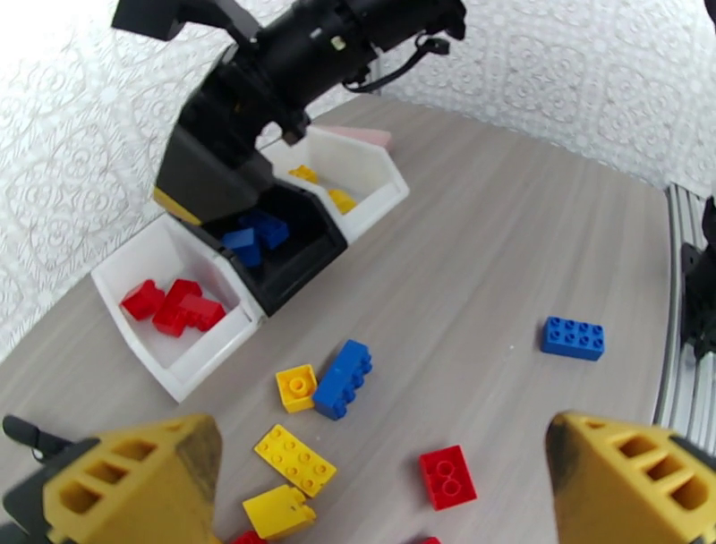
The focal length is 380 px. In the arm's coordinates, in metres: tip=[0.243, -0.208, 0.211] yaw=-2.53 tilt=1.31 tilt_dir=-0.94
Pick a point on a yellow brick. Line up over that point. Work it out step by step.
Yellow brick: at (296, 382)
Spot straight below the gripper: (391, 523)
Offset right in the image ≈ -0.078 m
Offset up in the image ≈ 0.117 m
Image right, in the arm's axes = (cos(yaw), sin(yaw)) = (cos(-2.53), sin(-2.53)) = (-0.819, -0.574)
Image up, in the arm's axes = (-sin(yaw), cos(yaw)) = (0.574, -0.819)
Move = offset right × image right + offset up × image up = -0.078 × (-0.819, -0.574) + 0.117 × (0.574, -0.819) = (0.131, -0.051) m
New position = tip + move = (0.243, -0.208) + (0.131, -0.051) = (0.374, -0.259) m
Distance to move = √(0.131² + (-0.051)²) = 0.141 m
Lined up to begin with (within 0.02 m)? 0.141 ≥ 0.02, so no
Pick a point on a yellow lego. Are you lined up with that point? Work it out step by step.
Yellow lego: at (282, 450)
Spot straight below the gripper: (391, 523)
Offset right in the image ≈ -0.087 m
Offset up in the image ≈ 0.057 m
Image right, in the arm's axes = (cos(yaw), sin(yaw)) = (cos(-2.53), sin(-2.53)) = (-0.819, -0.574)
Image up, in the arm's axes = (-sin(yaw), cos(yaw)) = (0.574, -0.819)
Move = offset right × image right + offset up × image up = -0.087 × (-0.819, -0.574) + 0.057 × (0.574, -0.819) = (0.104, 0.003) m
New position = tip + move = (0.243, -0.208) + (0.104, 0.003) = (0.347, -0.205) m
Distance to move = √(0.104² + 0.003²) = 0.104 m
Lined up (within 0.02 m)? 0.104 ≥ 0.02, so no
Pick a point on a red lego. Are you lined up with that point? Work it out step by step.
Red lego: at (443, 467)
Spot straight below the gripper: (391, 523)
Offset right in the image ≈ 0.040 m
Offset up in the image ≈ 0.042 m
Image right, in the arm's axes = (cos(yaw), sin(yaw)) = (cos(-2.53), sin(-2.53)) = (-0.819, -0.574)
Image up, in the arm's axes = (-sin(yaw), cos(yaw)) = (0.574, -0.819)
Move = offset right × image right + offset up × image up = 0.040 × (-0.819, -0.574) + 0.042 × (0.574, -0.819) = (-0.009, -0.057) m
New position = tip + move = (0.243, -0.208) + (-0.009, -0.057) = (0.234, -0.265) m
Distance to move = √((-0.009)² + (-0.057)²) = 0.058 m
Lined up (within 0.02 m)? 0.058 ≥ 0.02, so no
